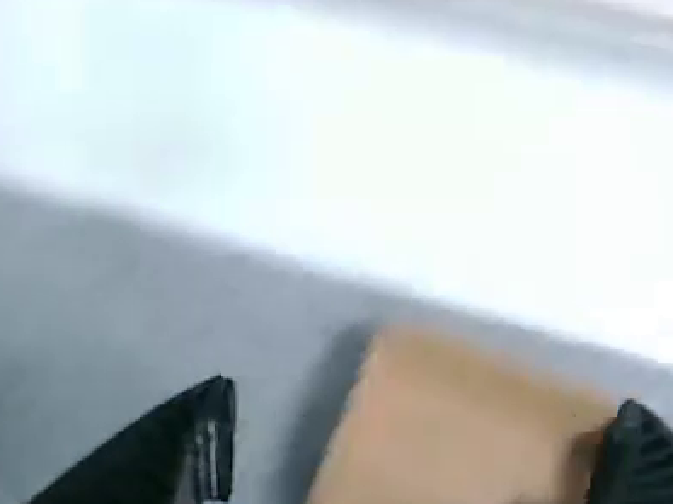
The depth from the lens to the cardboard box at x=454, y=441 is 48 cm.
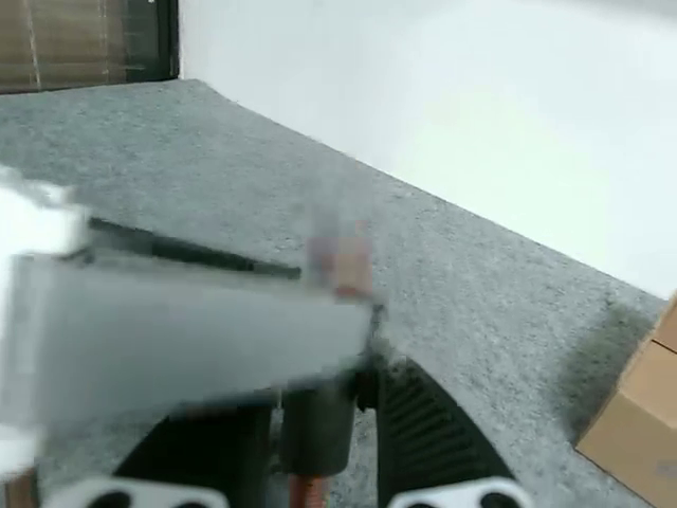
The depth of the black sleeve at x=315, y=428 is 12 cm.
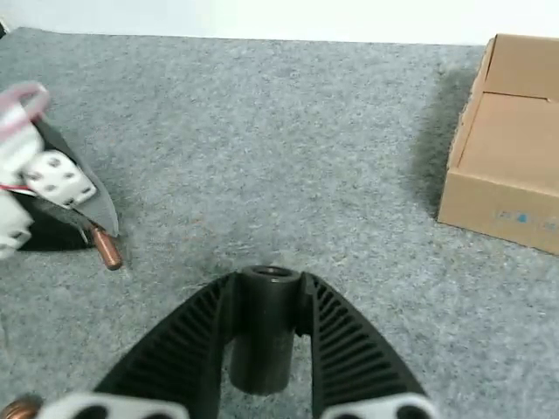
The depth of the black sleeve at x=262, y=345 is 12 cm.
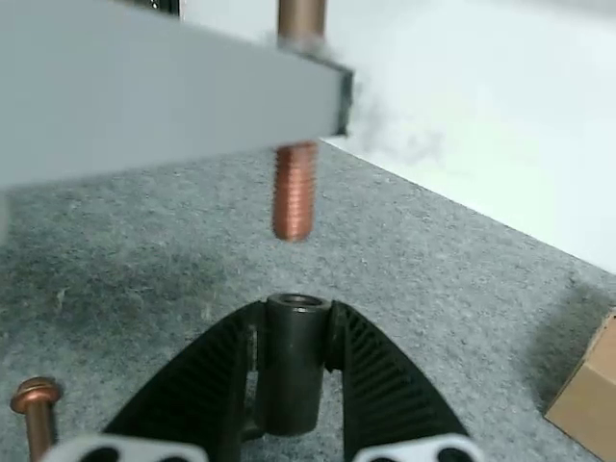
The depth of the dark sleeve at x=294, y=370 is 12 cm.
